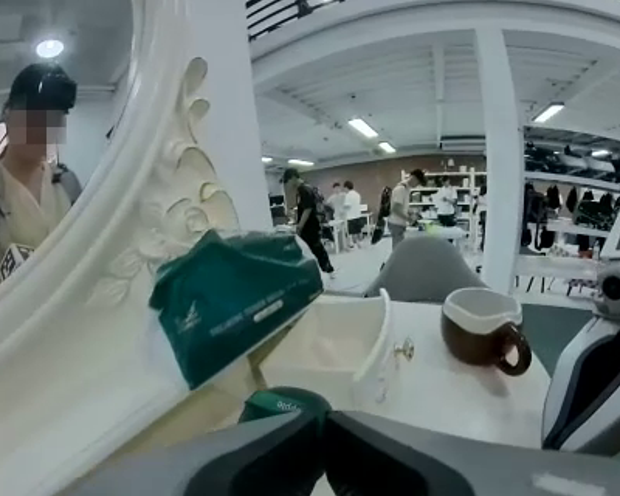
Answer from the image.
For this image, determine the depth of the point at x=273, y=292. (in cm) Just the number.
18.7
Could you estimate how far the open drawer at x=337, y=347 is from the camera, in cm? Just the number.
29.5
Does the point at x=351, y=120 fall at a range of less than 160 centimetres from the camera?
no
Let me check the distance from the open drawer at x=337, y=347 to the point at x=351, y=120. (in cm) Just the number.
409.1
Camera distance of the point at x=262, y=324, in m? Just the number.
0.176
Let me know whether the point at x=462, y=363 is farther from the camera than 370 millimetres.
no
